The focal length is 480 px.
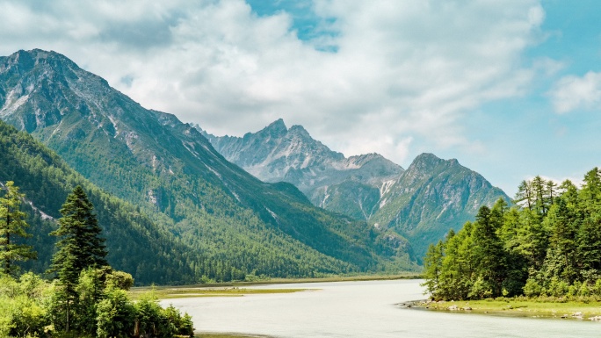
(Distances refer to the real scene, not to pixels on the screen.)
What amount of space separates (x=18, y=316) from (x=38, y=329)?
2.92 metres

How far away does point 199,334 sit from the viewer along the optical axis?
6806 cm

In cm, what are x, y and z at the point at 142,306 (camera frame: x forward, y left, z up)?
(5725, 1885, -1649)

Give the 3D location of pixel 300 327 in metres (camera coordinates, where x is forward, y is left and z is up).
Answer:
(75.00, -0.07, -24.90)

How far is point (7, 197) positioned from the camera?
60.9 meters

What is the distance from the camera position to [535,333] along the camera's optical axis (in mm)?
61125

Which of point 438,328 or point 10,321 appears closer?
point 10,321

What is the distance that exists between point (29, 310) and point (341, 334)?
38.6 meters

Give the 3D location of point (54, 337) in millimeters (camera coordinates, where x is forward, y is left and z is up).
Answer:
(51406, 26452, -18106)

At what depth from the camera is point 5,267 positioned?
5884 centimetres

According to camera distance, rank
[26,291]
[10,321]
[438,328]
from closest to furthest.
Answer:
[10,321] → [26,291] → [438,328]

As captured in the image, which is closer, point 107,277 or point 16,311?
point 16,311

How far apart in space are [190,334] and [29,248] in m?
23.4

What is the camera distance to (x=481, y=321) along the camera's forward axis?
7562 centimetres

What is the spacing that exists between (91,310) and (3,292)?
389 inches

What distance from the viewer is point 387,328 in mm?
70938

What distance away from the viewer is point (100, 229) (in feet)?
211

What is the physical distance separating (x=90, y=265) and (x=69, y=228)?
5.52m

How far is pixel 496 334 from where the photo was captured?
61500mm

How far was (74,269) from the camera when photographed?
5775 centimetres

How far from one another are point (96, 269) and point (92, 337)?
9.00 m

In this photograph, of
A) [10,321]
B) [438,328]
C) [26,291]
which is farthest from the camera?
[438,328]
